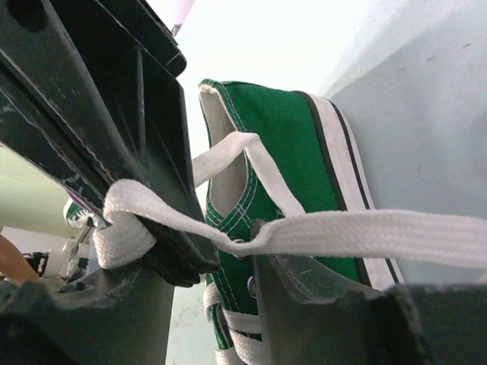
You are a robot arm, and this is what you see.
Prompt: How far in front of the end effector tip, along its axis, is the shoe near (297, 122)?
A) 6 cm B) 8 cm C) 4 cm
Response: A

Prompt: I need to line up with the shoe near (297, 122). How far sideways?
A) left: 5 cm B) right: 5 cm
Response: B

